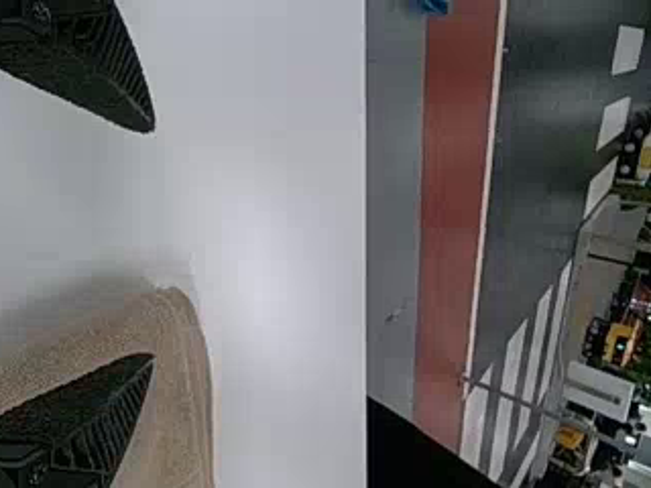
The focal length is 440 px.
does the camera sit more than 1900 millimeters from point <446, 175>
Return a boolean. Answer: True
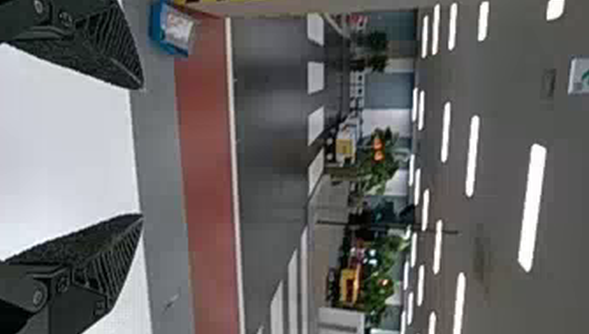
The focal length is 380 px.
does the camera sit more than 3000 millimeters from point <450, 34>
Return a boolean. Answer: True
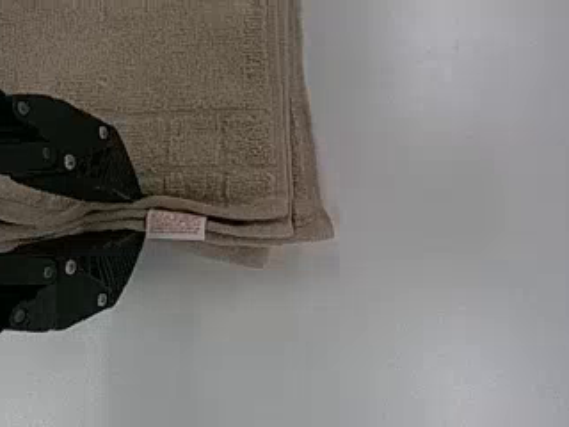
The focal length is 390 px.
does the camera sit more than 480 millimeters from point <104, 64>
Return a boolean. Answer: False
